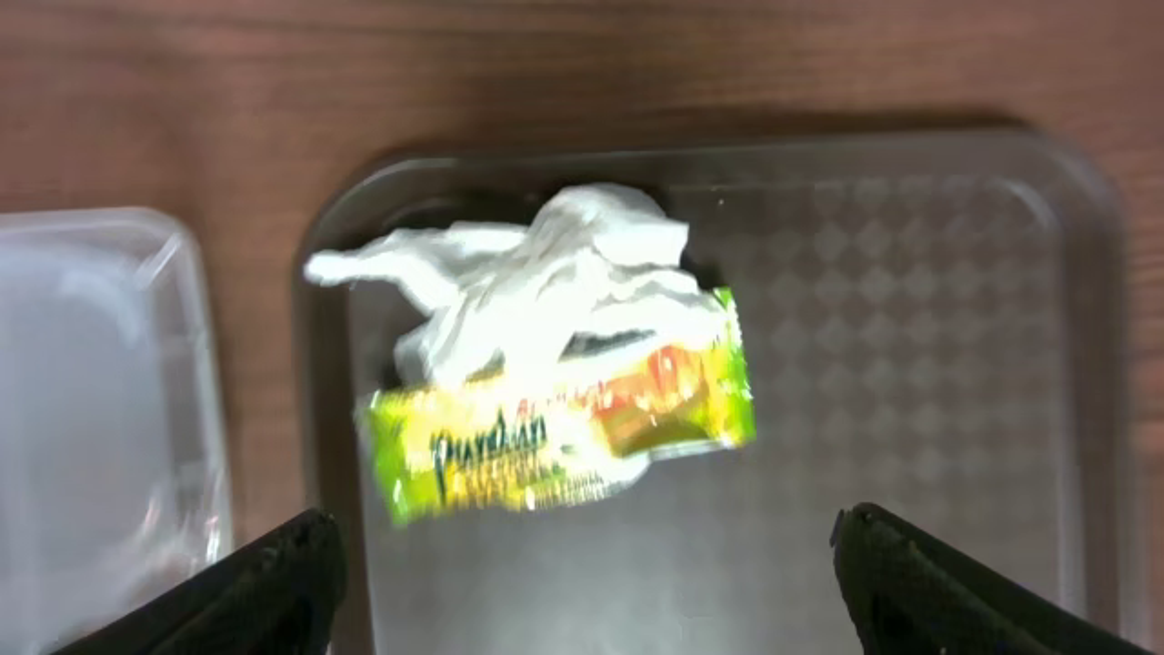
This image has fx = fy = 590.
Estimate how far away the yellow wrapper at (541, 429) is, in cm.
19.6
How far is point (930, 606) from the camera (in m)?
0.069
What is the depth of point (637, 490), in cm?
21.6
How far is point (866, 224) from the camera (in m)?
0.217
